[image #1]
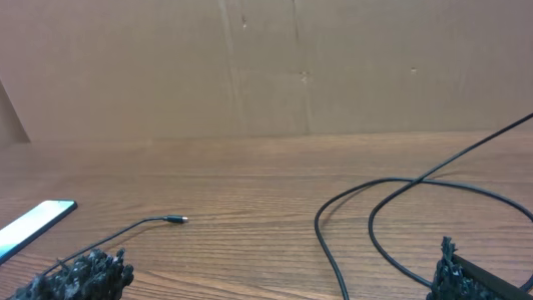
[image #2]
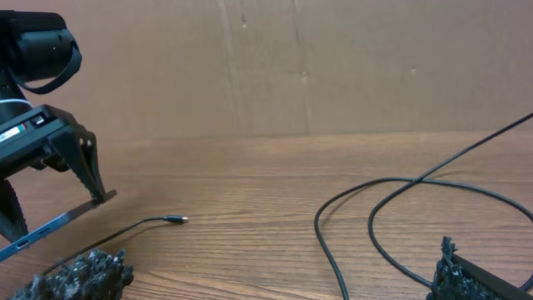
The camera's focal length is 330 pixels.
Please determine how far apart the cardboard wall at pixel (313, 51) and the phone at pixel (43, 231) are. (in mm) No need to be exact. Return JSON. {"answer_mm": 477}
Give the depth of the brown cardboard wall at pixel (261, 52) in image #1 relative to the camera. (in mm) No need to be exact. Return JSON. {"answer_mm": 617}
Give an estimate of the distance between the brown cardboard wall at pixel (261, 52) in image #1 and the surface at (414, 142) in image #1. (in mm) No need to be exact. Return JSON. {"answer_mm": 320}
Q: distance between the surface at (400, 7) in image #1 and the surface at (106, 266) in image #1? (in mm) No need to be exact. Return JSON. {"answer_mm": 555}
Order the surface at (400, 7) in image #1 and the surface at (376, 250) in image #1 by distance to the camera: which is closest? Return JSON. {"answer": "surface at (376, 250) in image #1"}
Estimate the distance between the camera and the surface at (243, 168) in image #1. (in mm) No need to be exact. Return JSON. {"answer_mm": 568}
